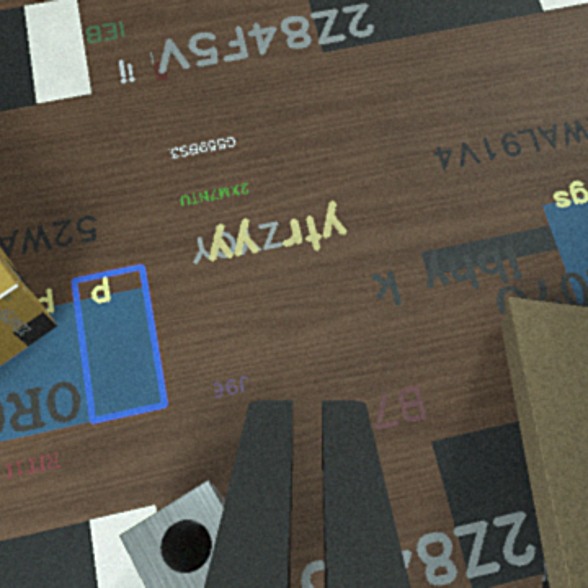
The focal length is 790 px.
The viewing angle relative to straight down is 20 deg.
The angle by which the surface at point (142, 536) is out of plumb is 90 deg.
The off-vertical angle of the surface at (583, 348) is 51 deg.
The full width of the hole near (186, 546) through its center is 0.023 m.
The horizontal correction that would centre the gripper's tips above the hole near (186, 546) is 0.053 m.
